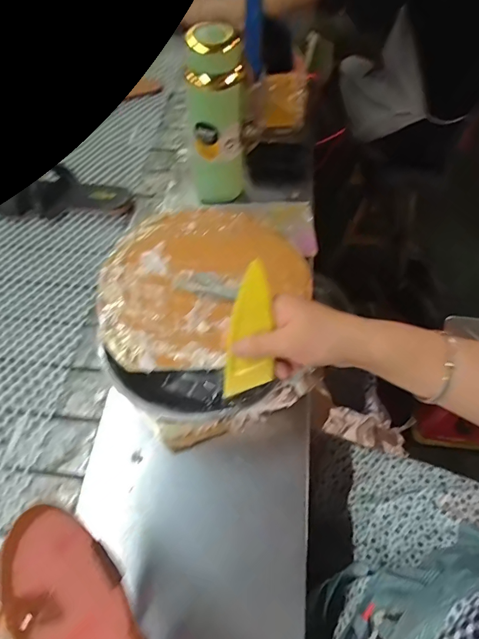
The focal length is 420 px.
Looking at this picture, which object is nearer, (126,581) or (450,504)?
(126,581)

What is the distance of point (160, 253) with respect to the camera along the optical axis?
1.719ft

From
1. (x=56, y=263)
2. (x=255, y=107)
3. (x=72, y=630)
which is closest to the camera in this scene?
(x=72, y=630)

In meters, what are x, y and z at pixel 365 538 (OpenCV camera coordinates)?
(0.151, 0.263, 0.503)

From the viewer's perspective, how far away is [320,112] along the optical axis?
118.0 cm

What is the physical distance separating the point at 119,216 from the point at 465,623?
2.229 ft

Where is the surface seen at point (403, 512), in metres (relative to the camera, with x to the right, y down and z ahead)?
(0.192, 0.224, 0.487)

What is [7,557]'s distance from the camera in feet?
0.941

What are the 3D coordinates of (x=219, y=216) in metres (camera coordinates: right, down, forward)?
(-0.026, -0.135, 0.548)

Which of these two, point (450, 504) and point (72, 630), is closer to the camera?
point (72, 630)

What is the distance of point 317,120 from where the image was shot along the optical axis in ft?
3.941

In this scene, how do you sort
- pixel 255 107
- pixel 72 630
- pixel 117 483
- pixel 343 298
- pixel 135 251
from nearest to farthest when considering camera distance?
1. pixel 72 630
2. pixel 117 483
3. pixel 135 251
4. pixel 255 107
5. pixel 343 298

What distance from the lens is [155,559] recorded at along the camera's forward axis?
0.424 metres

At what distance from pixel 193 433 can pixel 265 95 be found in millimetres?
594

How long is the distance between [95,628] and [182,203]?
57.3cm

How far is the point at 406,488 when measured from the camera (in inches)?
20.49

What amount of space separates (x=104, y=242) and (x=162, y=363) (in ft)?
1.057

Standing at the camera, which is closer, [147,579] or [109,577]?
[109,577]

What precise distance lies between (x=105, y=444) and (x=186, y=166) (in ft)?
1.614

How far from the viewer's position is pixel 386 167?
118.1 cm

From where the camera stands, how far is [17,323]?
1.971ft

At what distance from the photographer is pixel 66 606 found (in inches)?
11.24

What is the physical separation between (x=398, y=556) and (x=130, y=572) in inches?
11.58
